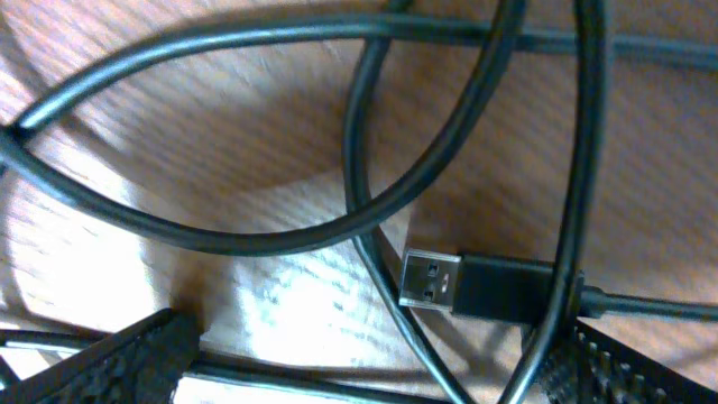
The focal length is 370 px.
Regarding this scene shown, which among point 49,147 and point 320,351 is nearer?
point 49,147

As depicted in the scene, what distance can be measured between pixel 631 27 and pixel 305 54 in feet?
0.212

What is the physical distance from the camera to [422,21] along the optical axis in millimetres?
68

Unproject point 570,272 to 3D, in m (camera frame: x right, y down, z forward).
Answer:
(0.048, 0.016, 0.083)

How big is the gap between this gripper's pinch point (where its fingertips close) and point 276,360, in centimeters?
2.6

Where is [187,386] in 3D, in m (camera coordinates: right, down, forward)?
(-0.050, 0.053, 0.104)

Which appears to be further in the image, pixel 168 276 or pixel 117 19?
pixel 168 276

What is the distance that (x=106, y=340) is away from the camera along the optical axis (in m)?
0.072

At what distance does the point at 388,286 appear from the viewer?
0.090 m

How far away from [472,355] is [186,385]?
82mm

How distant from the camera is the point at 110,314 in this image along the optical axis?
0.094 meters

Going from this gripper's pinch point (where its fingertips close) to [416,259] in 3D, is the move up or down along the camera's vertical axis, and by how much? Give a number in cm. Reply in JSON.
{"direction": "up", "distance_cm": 2.0}

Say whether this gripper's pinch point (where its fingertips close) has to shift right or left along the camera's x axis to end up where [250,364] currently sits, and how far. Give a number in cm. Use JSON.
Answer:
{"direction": "left", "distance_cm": 3.0}

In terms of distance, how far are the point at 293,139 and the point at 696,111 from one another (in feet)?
0.286

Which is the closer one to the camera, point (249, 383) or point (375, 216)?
point (375, 216)

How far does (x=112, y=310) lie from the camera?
0.094m

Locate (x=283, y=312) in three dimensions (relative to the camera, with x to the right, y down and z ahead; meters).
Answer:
(-0.021, 0.029, 0.095)

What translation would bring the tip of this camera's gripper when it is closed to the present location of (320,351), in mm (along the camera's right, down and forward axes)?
(-11, 7, 5)

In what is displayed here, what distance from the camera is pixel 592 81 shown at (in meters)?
0.073

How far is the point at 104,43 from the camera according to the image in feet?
0.230

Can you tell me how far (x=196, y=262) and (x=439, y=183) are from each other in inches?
2.41

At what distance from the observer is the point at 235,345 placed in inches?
3.90

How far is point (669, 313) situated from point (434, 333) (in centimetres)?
6.2

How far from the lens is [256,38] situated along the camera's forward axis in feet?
0.226

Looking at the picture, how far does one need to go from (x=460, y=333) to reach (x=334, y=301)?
0.117 ft
